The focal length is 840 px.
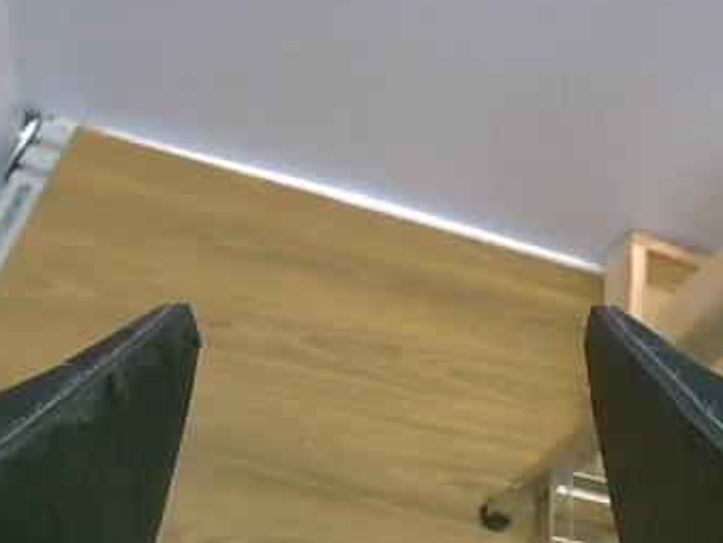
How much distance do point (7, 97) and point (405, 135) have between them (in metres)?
0.330

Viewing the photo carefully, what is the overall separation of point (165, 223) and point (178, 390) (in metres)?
0.569

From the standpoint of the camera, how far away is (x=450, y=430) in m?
0.657

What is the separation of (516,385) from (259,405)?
21.2cm

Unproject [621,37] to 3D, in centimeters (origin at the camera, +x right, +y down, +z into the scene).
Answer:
(18.8, -16.9, 58.4)

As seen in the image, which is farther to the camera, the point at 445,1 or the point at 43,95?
the point at 43,95

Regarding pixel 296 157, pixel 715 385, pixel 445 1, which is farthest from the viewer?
pixel 296 157

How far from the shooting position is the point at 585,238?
77.1 cm

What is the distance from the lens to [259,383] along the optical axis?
64.2 centimetres

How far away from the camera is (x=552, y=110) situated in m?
0.652

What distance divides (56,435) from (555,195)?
2.189ft

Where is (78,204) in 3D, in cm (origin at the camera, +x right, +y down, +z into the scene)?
(-22.8, -5.5, 69.2)

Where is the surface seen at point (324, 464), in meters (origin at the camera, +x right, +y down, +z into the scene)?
(-0.026, 0.139, 0.618)

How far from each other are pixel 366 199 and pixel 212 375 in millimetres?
222

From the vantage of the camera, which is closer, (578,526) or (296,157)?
(578,526)

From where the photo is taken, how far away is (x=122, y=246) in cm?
67.9

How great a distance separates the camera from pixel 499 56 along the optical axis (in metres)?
0.616

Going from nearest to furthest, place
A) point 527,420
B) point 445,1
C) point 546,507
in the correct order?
point 445,1 < point 546,507 < point 527,420

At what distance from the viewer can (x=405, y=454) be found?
0.637 m

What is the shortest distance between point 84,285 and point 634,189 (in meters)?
0.456

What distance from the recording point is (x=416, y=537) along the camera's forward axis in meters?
0.603

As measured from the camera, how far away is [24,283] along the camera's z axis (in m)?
0.643
